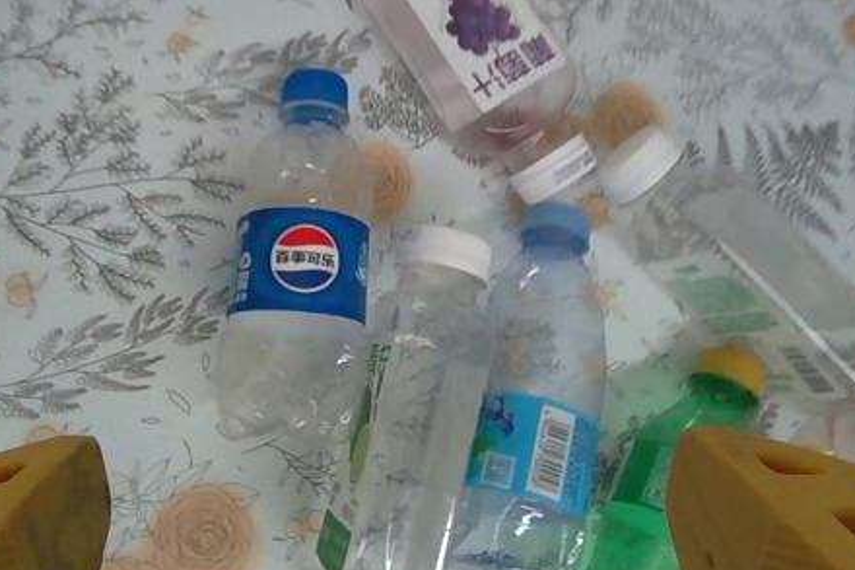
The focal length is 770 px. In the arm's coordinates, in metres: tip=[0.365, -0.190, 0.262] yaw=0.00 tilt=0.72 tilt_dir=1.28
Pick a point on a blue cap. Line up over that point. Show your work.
Blue cap: pixel (560, 218)
Where the gripper would land: (259, 406)
Gap right in the image ≈ 0.138 m
Gap up in the image ≈ 0.079 m
Image right, in the arm's axes = (cos(yaw), sin(yaw)) = (cos(0.00), sin(0.00)) = (1.000, 0.000)
Image up, in the arm's axes = (-sin(yaw), cos(yaw)) = (0.000, 1.000)
Move = gap right * image right + gap up * image up = 0.138 * (1.000, 0.000) + 0.079 * (0.000, 1.000) = (0.138, 0.079) m
New position = tip + move = (0.365, -0.190) + (0.138, 0.079) = (0.503, -0.111) m
Length of the move = sqrt(0.138^2 + 0.079^2) = 0.159 m
Already lined up (within 0.02 m)? 0.159 >= 0.02, so no
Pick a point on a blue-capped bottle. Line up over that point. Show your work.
Blue-capped bottle: pixel (533, 452)
Where the gripper would land: (259, 406)
Gap right in the image ≈ 0.100 m
Gap up in the image ≈ -0.018 m
Image right, in the arm's axes = (cos(yaw), sin(yaw)) = (cos(0.00), sin(0.00)) = (1.000, 0.000)
Image up, in the arm's axes = (-sin(yaw), cos(yaw)) = (0.000, 1.000)
Move = gap right * image right + gap up * image up = 0.100 * (1.000, 0.000) + (-0.018) * (0.000, 1.000) = (0.100, -0.018) m
New position = tip + move = (0.365, -0.190) + (0.100, -0.018) = (0.465, -0.208) m
Length of the move = sqrt(0.100^2 + (-0.018)^2) = 0.102 m
Already lined up (within 0.02 m)? 0.102 >= 0.02, so no
